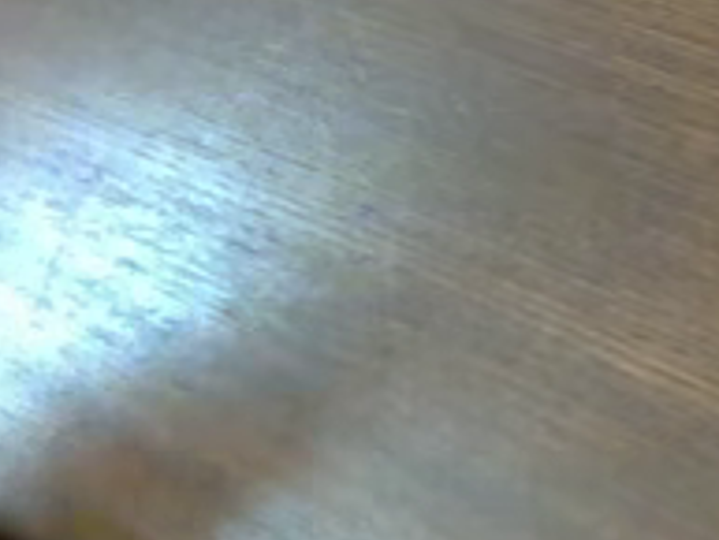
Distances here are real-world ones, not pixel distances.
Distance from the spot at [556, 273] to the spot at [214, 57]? ~0.121 metres
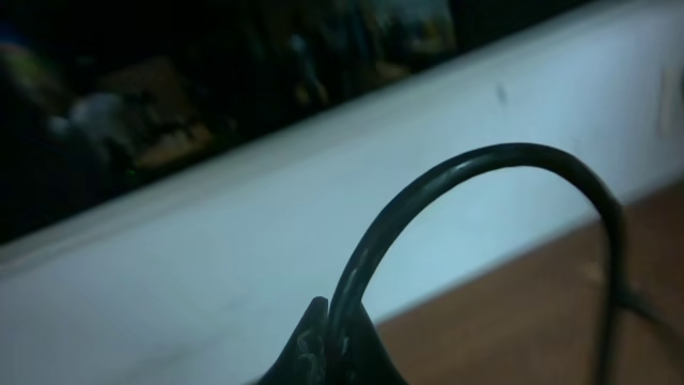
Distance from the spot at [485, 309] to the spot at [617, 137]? ~0.424 metres
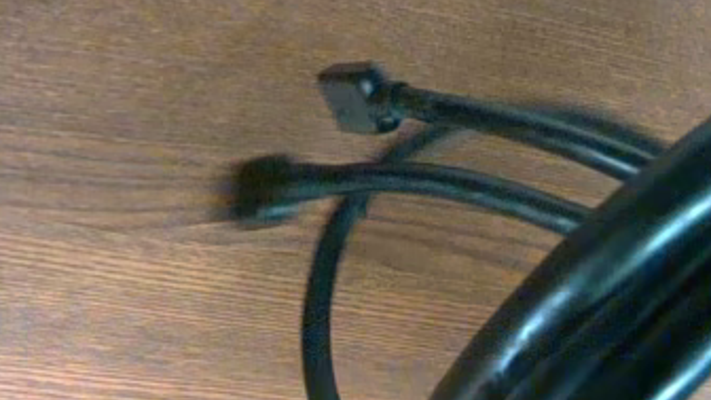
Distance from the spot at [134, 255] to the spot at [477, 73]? ~0.158 metres
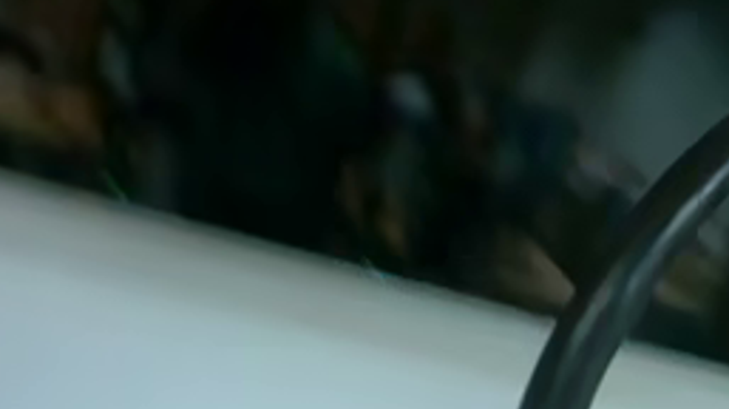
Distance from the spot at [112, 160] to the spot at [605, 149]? ~0.339 metres
